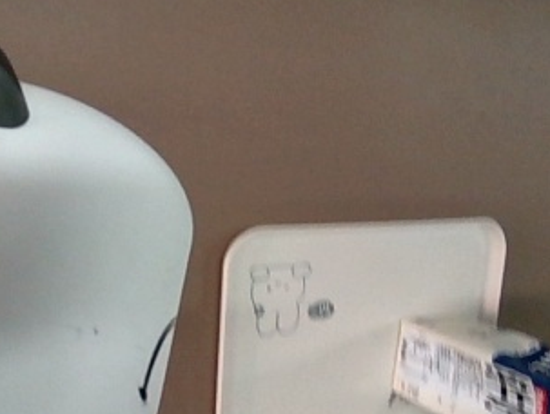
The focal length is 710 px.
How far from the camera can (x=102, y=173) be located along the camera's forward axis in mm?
137

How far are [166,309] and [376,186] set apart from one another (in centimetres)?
51.5

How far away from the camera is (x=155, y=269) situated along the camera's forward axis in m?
0.142

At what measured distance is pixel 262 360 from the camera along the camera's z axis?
1.993 feet

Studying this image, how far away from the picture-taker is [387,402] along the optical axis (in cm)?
68.6

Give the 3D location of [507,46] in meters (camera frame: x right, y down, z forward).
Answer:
(0.212, -0.148, 0.700)

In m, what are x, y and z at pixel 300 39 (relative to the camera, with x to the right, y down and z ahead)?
(0.018, -0.135, 0.587)

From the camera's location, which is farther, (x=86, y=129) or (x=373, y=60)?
(x=373, y=60)

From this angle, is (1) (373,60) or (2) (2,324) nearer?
(2) (2,324)

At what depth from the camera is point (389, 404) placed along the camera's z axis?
2.255 feet

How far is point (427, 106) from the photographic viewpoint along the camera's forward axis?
0.663 m

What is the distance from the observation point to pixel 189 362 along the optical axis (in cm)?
57.3

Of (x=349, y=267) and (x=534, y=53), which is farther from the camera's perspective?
(x=534, y=53)

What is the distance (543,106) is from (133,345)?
0.676 metres

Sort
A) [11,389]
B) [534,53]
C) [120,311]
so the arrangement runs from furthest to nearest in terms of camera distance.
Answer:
[534,53] > [120,311] > [11,389]

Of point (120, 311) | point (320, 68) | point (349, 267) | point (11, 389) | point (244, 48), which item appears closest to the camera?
point (11, 389)

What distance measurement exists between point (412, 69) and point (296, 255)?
7.62 inches

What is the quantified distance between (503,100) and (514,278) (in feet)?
0.591

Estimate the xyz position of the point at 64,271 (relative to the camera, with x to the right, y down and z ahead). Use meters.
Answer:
(-0.039, 0.012, 0.125)

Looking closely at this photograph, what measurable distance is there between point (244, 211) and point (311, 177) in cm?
6.9

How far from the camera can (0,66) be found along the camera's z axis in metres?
0.109

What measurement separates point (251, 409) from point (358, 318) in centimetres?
13.0

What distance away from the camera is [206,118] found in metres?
0.554
